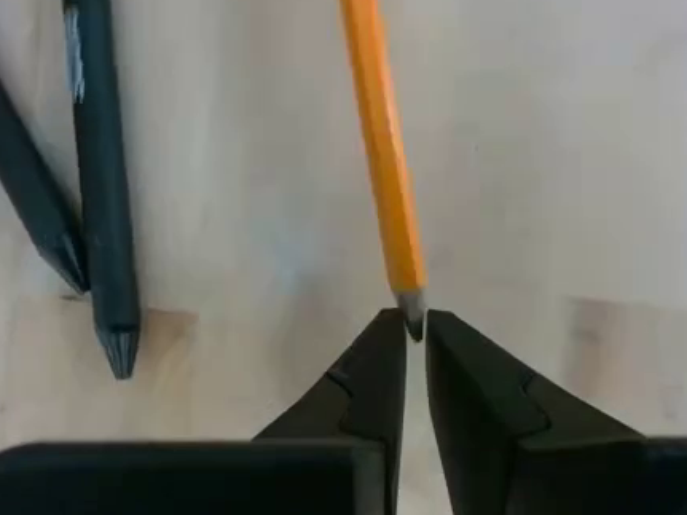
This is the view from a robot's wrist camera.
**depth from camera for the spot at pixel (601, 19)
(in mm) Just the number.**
118

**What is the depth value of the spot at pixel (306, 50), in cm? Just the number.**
12.2

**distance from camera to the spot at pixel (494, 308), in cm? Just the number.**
12.2

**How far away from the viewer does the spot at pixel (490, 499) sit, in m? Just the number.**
0.068

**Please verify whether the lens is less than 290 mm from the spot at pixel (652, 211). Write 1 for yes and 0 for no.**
1

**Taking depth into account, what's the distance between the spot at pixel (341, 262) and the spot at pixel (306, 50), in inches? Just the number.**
2.0

